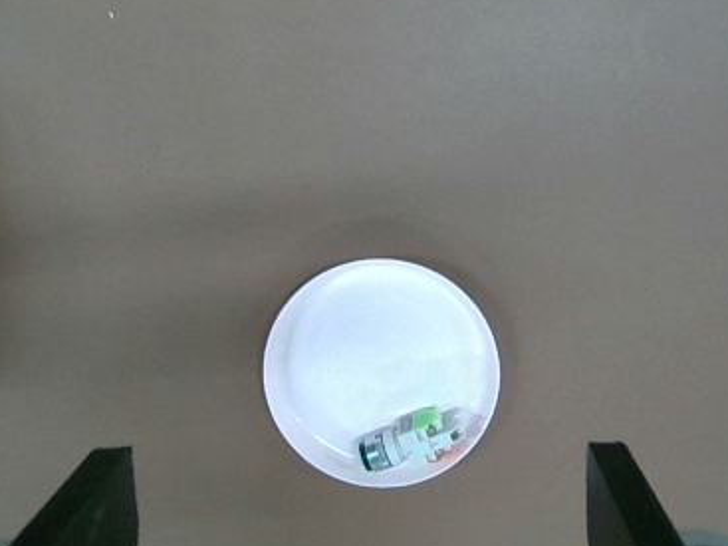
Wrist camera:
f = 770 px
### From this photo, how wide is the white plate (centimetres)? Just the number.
18.0

